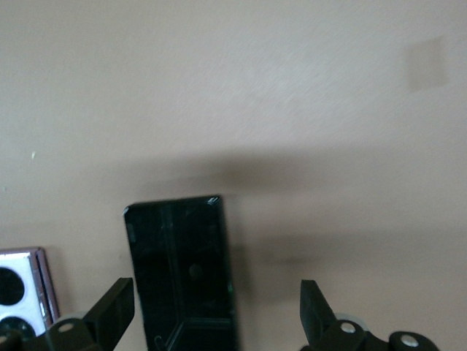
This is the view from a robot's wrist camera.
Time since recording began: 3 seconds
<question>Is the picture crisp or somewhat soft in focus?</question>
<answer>The picture is somewhat soft and blurry.</answer>
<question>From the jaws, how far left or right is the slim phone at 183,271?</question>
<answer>2.7 cm left</answer>
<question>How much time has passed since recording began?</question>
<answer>3 seconds have passed since recording began.</answer>
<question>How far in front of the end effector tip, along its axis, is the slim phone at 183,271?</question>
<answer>approx. 3.6 cm</answer>
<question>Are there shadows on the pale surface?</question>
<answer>Yes, soft shadows fall across the pale surface.</answer>
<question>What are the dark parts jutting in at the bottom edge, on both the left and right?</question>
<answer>Gripper fingers</answer>
